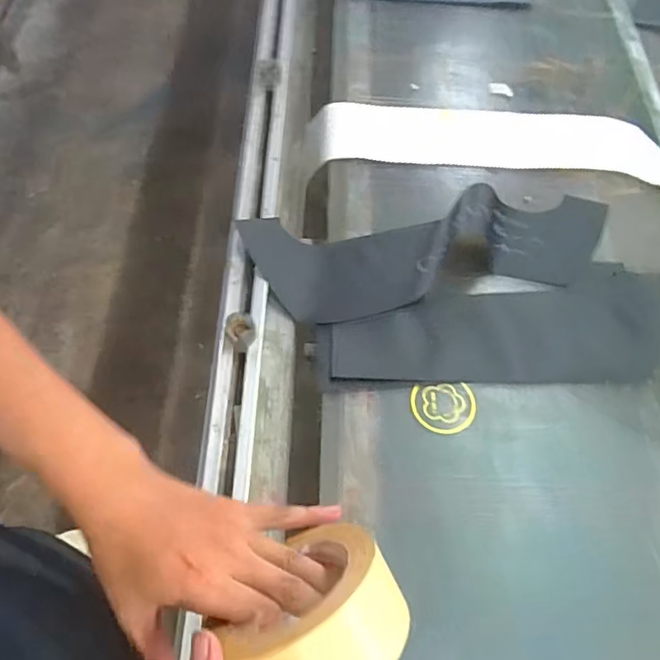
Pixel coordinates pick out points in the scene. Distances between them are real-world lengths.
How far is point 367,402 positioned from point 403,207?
0.327m

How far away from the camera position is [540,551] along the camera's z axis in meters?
0.606

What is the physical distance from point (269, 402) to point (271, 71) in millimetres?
564

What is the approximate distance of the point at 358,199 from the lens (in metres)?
0.865

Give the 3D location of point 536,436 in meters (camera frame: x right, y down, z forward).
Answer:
(0.252, 0.130, 0.660)

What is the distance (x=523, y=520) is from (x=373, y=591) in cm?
37.1

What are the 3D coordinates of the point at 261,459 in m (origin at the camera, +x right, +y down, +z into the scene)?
(-0.080, 0.155, 0.663)

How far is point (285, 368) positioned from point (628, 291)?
489mm

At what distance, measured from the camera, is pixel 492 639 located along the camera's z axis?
56.8 centimetres

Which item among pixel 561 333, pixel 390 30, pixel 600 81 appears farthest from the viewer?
pixel 390 30

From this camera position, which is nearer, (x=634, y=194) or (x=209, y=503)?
(x=209, y=503)

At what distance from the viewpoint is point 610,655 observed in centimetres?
55.3

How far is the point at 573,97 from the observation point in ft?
3.043

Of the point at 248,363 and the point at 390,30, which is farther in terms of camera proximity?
the point at 390,30

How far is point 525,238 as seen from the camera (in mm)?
796

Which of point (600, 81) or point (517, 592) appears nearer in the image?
point (517, 592)

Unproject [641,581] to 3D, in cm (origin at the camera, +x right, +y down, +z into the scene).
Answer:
(34.0, 27.5, 58.0)

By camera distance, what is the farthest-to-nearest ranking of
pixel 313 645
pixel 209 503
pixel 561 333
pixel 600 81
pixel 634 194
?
pixel 600 81, pixel 634 194, pixel 561 333, pixel 209 503, pixel 313 645

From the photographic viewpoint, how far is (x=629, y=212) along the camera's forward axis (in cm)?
82.3

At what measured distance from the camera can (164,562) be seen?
316mm

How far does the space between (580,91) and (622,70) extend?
0.101m

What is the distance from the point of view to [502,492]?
2.061ft

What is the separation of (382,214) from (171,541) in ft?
2.064
